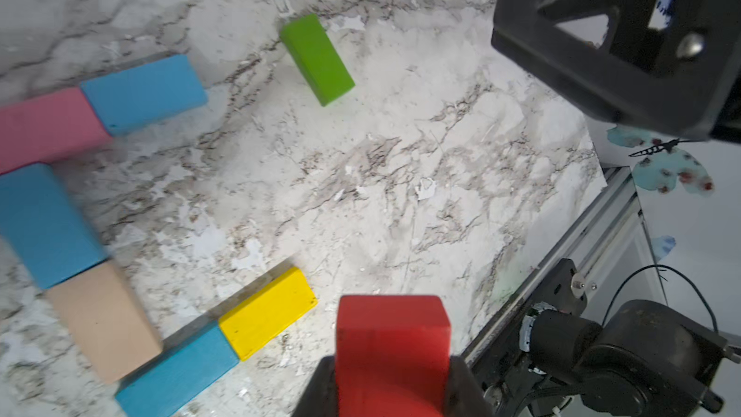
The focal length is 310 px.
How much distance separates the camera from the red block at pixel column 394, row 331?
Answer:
~7.5 centimeters
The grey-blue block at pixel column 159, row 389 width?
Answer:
~3.2 centimeters
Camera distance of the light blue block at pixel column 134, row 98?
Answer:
~18.9 centimeters
